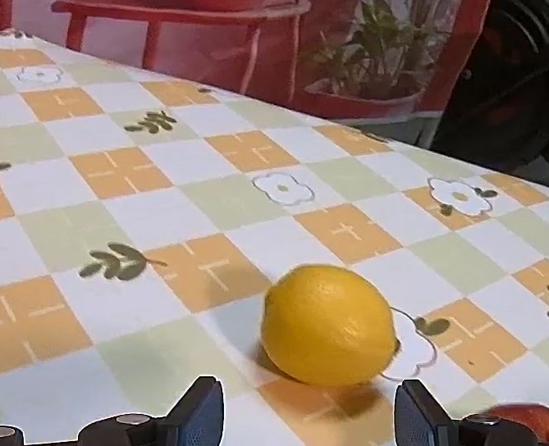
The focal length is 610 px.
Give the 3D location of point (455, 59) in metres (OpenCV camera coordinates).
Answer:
(0.421, -0.388, 1.368)

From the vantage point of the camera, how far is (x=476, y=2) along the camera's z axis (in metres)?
1.288

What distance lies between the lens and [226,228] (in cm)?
38.8

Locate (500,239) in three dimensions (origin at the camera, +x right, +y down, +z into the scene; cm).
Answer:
(17.5, 1.2, 45.5)

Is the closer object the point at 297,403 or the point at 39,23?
the point at 297,403

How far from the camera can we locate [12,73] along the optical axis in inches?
19.90

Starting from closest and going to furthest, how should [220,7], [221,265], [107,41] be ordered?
[221,265] < [107,41] < [220,7]

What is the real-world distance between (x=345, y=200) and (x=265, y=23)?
66.7 cm

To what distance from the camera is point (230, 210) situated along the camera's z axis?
16.00 inches

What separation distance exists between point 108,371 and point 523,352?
242mm

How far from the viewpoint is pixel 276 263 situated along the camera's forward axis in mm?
369

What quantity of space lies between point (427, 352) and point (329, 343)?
9.3 cm

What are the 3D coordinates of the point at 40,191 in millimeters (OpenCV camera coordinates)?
(-150, -21, 374)

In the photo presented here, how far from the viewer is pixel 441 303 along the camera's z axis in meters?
0.374

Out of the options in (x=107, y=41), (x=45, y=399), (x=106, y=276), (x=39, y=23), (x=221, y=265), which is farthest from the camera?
(x=107, y=41)

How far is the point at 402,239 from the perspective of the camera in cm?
42.3

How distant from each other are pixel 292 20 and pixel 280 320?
874 millimetres

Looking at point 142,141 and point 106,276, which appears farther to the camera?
point 142,141

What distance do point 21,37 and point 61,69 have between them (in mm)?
100

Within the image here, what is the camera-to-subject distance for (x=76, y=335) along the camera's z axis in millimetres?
288

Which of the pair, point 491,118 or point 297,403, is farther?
point 491,118

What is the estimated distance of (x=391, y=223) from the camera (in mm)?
440
